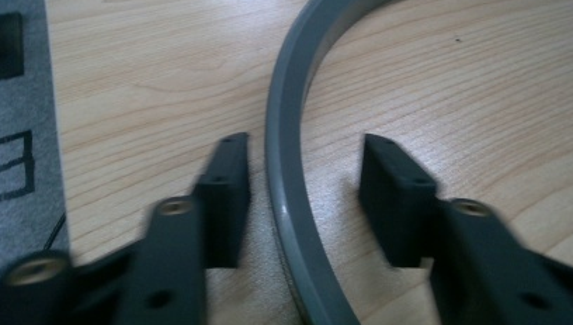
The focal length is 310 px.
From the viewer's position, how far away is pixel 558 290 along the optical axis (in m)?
0.05

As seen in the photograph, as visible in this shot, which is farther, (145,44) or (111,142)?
(145,44)

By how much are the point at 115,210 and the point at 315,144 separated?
0.250 feet

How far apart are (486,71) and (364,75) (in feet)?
0.19

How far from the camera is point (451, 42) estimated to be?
0.15 meters

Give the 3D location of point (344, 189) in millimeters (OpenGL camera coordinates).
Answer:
(21, -10, -112)

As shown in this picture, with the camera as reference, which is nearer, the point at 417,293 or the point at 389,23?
the point at 417,293

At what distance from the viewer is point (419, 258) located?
7.8 cm

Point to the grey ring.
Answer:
(284, 137)

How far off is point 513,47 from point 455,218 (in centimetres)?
12.9

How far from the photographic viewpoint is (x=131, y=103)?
12.7cm

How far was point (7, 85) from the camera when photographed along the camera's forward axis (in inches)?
35.66

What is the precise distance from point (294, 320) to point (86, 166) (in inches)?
3.65

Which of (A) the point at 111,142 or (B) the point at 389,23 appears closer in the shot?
(A) the point at 111,142

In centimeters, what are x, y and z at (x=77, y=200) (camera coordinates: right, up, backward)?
(-7.4, -1.3, -10.7)

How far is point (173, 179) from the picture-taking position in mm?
112

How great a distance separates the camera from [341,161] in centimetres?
11.7

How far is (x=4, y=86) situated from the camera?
904mm
